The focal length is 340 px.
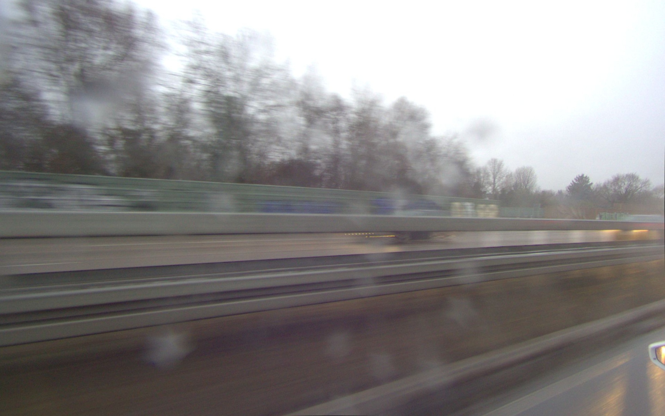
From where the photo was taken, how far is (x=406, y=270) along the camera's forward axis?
3.85 meters

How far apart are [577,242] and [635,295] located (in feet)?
5.73

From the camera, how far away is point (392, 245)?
4.10m

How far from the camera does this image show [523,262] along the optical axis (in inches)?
201

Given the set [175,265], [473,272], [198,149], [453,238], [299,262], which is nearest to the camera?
[175,265]

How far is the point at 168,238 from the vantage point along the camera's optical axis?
276cm

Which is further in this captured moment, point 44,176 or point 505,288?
point 44,176

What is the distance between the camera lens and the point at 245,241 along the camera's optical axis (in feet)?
10.2

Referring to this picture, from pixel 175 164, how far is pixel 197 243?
25.1m

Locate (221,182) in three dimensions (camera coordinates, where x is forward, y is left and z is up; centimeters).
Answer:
(1825, 605, 144)

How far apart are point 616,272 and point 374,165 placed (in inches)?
715

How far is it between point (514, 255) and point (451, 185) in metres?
29.6

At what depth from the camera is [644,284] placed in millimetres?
6721

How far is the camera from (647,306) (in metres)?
5.66

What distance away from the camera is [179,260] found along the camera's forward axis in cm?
293

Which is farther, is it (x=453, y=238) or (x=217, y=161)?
(x=217, y=161)

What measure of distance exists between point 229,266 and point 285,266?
581mm

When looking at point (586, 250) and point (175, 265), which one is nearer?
point (175, 265)

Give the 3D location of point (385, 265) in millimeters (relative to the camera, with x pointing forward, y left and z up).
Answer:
(3997, -595, -613)

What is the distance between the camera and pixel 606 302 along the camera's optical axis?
5413mm

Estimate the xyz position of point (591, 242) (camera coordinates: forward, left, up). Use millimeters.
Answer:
(6973, -5242, -634)

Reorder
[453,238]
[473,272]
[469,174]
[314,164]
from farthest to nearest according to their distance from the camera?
[469,174] > [314,164] > [453,238] > [473,272]

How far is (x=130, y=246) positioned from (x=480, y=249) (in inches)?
205
